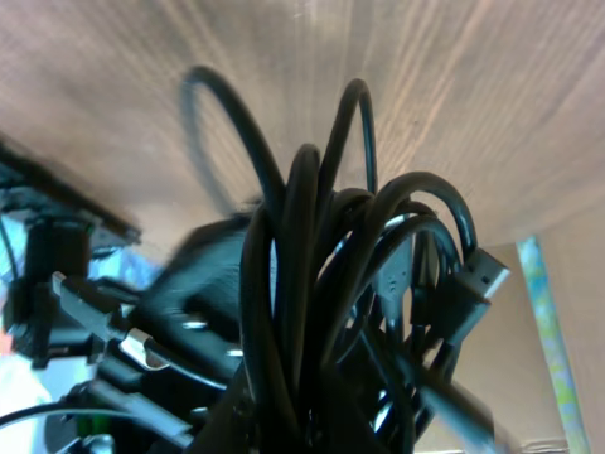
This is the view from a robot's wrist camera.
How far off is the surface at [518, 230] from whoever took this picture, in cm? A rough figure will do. around 82 cm
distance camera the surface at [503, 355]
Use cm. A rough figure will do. around 88 cm
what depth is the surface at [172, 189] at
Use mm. around 454 mm
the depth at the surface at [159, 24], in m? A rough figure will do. around 0.23 m
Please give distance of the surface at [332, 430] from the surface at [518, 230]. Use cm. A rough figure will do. around 87 cm
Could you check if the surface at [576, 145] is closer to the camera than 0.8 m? yes
